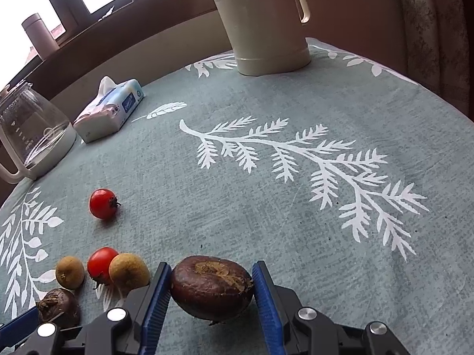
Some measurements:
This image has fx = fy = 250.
Q1. If a sheet slid horizontally across the camera's lens and covered the small tan fruit at pixel (70, 269) before the white handle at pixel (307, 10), which side did it come in from, right or left?
A1. left

Q2. If I want to set a napkin beside the small tan fruit at pixel (70, 269) on the side away from the white handle, which side of the small tan fruit at pixel (70, 269) is that in the image, left or right?
A2. left

Q3. If a tape measure were stretched from the red cherry tomato at pixel (98, 263) to the dark brown wrinkled fruit at pixel (210, 288), which way would it unroll in the image, left or right?
A3. right

Q4. Suppose the robot picks up the red cherry tomato at pixel (98, 263), then the dark brown wrinkled fruit at pixel (210, 288). Which way does its hand move between the picks, left or right?
A4. right

Q5. In OpenGL-style texture coordinates with v = 0 at the bottom of the image, which has the greater v, the small tan fruit at pixel (70, 269) or the white handle?
A5. the white handle

